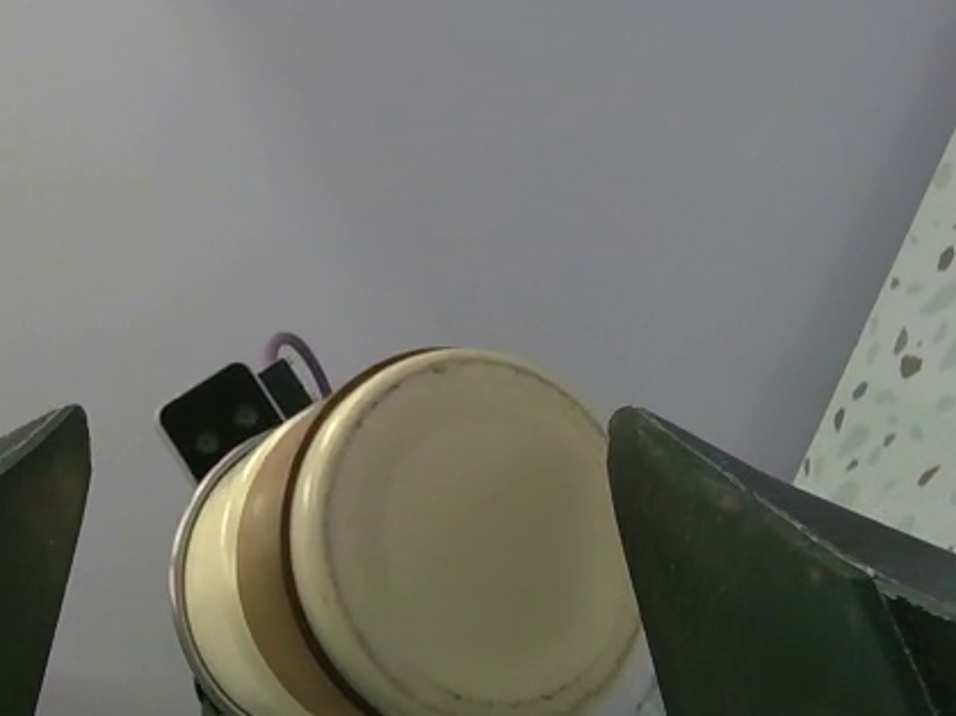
fingertip distance (the beige cup) (inches) = 1
